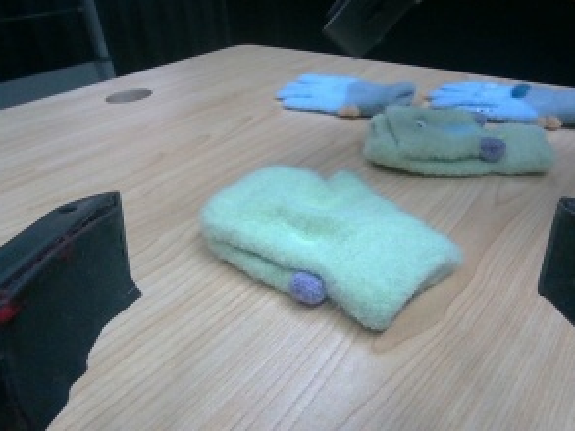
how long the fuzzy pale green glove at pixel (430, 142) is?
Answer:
115 mm.
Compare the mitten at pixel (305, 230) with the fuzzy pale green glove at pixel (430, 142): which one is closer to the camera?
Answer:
The mitten.
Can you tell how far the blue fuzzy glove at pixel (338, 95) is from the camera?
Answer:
390 mm.
